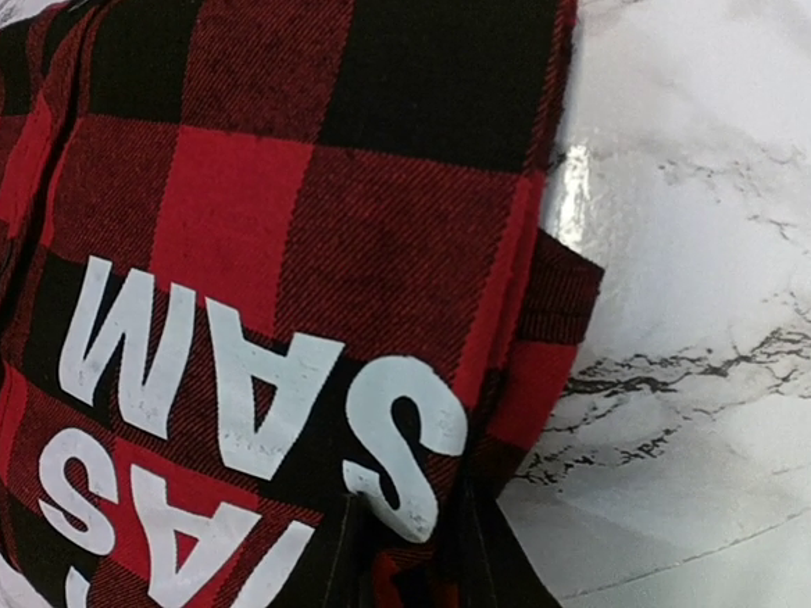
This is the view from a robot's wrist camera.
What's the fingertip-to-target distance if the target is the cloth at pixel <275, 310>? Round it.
Roughly 5 centimetres
